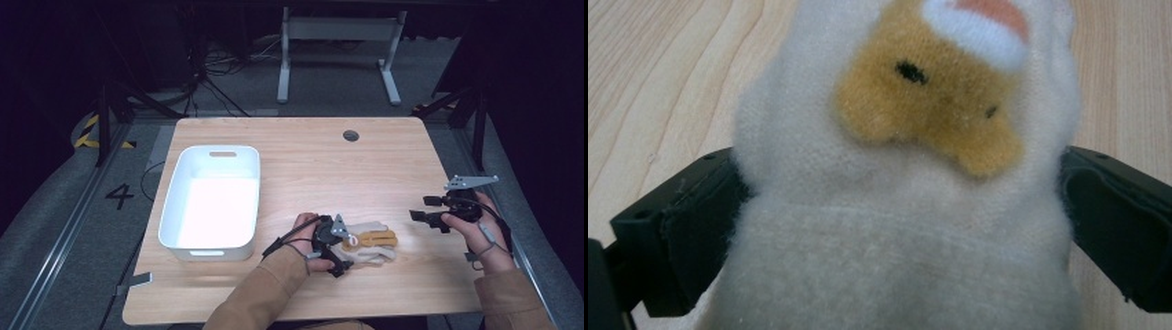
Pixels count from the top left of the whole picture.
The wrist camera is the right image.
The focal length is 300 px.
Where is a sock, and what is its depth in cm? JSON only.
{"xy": [898, 158], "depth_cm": 6.5}
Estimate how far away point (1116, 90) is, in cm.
11.5
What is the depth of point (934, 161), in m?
0.07
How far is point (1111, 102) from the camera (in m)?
0.11
